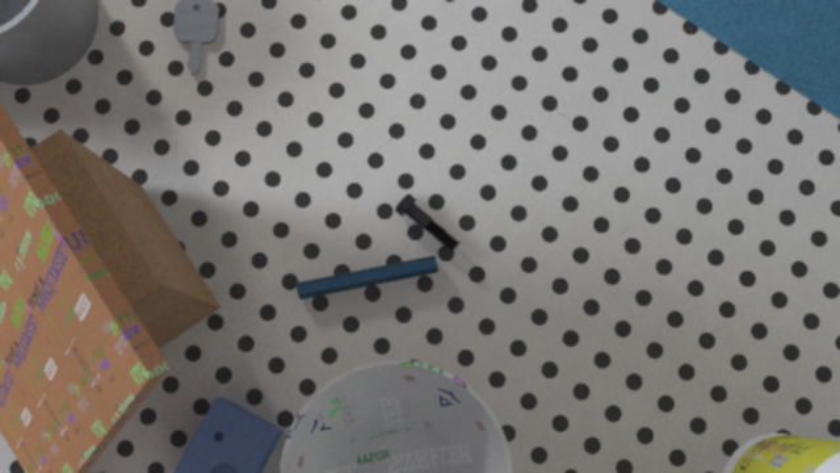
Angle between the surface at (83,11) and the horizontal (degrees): 90
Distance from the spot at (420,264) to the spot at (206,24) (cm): 18
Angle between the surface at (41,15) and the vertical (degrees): 0
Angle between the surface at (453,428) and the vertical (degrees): 34
